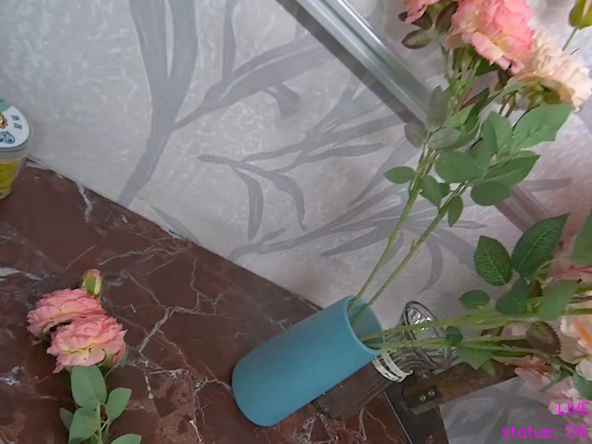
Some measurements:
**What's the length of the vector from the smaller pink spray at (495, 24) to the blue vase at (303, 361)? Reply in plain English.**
From the smaller pink spray at (495, 24) to the blue vase at (303, 361) it is 37.1cm.

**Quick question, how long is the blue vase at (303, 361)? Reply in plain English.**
The longest side of the blue vase at (303, 361) is approximately 21.9cm.

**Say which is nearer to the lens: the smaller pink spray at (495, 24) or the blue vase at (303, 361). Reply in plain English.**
Of the two, the smaller pink spray at (495, 24) and the blue vase at (303, 361), the one nearest the camera is the smaller pink spray.

